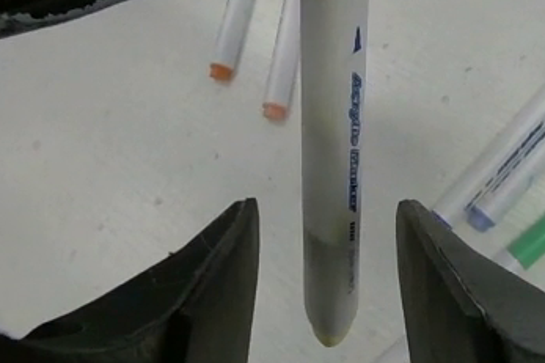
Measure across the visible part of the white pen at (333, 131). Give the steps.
Real span ≈ 1.1 cm
Edge pixels: (301, 130), (359, 132)
Apparent span = √((359 - 301)² + (132 - 130)²) = 58 px
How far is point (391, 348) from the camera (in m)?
0.292
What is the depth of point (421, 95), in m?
0.314
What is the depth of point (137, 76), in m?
0.350
